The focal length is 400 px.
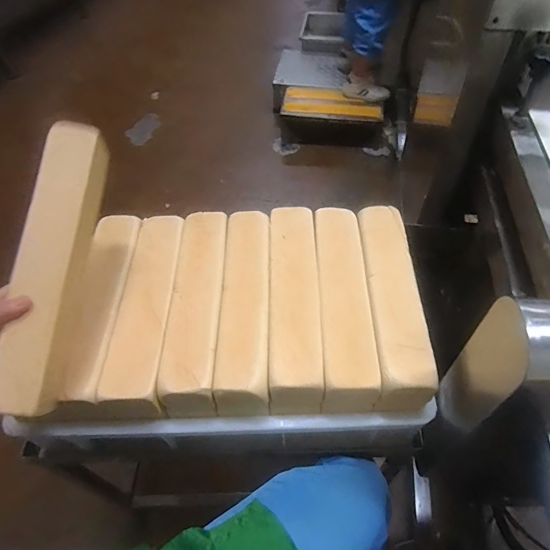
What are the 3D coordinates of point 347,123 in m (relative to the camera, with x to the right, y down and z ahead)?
(0.340, -0.708, 1.915)

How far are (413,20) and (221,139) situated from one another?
3.281 ft

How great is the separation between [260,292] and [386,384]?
0.791ft

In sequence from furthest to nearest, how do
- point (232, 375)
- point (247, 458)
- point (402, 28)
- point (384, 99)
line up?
point (384, 99) > point (402, 28) > point (247, 458) > point (232, 375)

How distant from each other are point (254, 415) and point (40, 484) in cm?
85.1

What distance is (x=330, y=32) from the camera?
90.42 inches

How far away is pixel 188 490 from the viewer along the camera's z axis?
977 mm

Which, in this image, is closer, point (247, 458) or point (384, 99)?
point (247, 458)

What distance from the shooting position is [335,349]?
577 mm

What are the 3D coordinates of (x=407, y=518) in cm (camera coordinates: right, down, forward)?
(37.0, 68.1, 108.2)

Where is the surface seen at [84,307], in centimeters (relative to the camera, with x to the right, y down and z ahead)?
(-27.7, 4.8, 60.4)

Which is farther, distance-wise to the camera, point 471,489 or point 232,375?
point 471,489

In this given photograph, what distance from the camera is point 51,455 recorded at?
669 mm

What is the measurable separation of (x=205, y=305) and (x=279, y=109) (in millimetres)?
1716

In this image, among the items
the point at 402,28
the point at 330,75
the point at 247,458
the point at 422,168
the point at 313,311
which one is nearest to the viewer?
the point at 313,311

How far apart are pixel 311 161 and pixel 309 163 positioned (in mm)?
10

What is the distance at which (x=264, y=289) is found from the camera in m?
0.66

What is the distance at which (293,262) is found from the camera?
0.68 m

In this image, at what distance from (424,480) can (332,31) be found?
2.28 m

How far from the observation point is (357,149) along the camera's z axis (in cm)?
208.0

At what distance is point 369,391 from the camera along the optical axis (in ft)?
1.78

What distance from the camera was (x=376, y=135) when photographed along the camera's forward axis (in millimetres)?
1958

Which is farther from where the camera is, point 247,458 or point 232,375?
point 247,458
